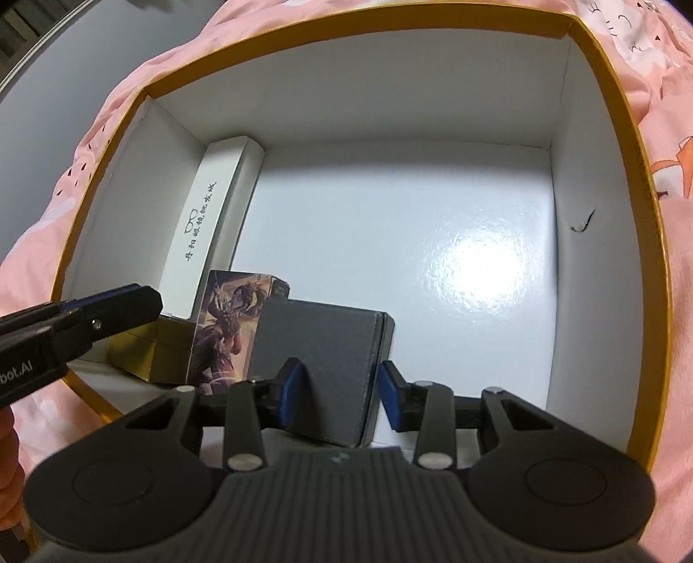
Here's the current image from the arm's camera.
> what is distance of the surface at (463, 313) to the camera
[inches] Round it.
The surface at (463, 313) is at a depth of 7 inches.
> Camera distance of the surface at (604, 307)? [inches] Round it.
In this image, the depth of the surface at (604, 307) is roughly 4 inches.
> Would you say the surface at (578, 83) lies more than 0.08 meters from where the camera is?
yes
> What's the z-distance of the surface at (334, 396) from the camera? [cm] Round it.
The estimated depth of the surface at (334, 396) from the camera is 15 centimeters.
